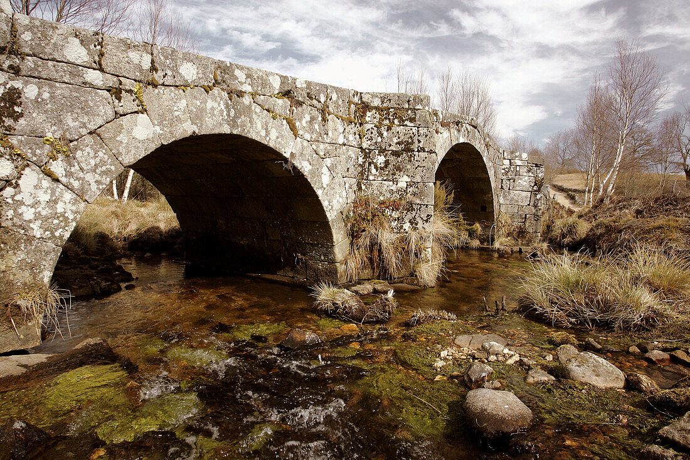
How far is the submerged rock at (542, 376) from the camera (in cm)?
287.3
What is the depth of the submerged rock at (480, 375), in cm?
289.1
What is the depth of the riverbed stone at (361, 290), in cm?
518.4
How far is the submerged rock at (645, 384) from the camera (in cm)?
268.6
